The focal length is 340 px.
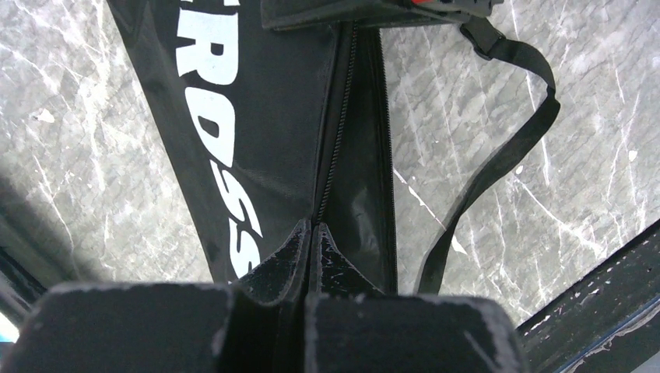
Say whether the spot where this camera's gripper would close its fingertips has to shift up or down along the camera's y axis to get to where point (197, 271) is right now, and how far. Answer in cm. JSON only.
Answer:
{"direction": "down", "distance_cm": 5.7}

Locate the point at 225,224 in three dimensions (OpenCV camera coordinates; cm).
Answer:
(-7.4, 2.6, 24.1)

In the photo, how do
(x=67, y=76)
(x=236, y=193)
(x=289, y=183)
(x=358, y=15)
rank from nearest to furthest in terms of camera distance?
(x=358, y=15), (x=289, y=183), (x=236, y=193), (x=67, y=76)

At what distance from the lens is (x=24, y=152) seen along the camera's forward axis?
0.885 ft

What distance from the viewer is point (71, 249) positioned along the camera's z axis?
11.39 inches

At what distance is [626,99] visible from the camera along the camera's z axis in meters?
0.292

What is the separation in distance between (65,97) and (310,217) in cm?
24.2

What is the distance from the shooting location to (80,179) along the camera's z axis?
27.7 centimetres

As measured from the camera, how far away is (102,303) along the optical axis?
0.033 metres

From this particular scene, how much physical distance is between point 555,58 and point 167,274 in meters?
0.385

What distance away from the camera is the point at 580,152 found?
0.300 metres

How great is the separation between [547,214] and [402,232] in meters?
0.138

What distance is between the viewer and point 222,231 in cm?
25.8

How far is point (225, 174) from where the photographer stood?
20.4cm

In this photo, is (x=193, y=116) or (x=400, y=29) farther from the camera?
(x=400, y=29)

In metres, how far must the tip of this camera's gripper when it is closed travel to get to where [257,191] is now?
0.052

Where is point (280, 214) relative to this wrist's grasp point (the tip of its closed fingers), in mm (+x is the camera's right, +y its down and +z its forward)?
(-19, -4, 26)

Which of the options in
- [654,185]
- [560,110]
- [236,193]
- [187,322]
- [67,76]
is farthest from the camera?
[654,185]

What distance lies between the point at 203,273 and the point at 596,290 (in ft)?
1.256

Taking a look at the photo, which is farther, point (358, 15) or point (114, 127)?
point (114, 127)

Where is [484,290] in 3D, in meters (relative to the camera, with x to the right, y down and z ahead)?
(0.151, 0.099, 0.325)

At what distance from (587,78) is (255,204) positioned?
0.980 feet

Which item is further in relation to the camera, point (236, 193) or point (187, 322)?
point (236, 193)

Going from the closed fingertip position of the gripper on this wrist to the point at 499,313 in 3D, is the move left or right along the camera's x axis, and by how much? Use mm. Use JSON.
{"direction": "right", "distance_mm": 23}

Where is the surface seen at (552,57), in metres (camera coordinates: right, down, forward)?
(0.188, -0.111, 0.280)

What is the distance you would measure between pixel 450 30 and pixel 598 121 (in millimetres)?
159

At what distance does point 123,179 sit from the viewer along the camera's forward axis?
0.916 feet
